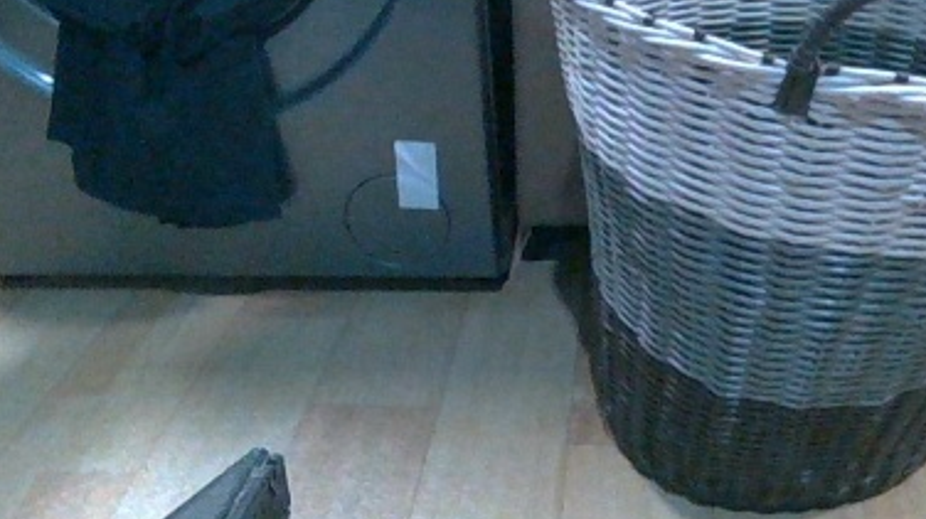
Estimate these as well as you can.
[request] The dark looped handle located at (794, 97): how far in front of the fingers, along the direction the hand points?
[reply] 16.4 in
[request] How far must the arm move sideways so the gripper is aligned with the dark looped handle located at (794, 97)?
[reply] 3.9 in to the right
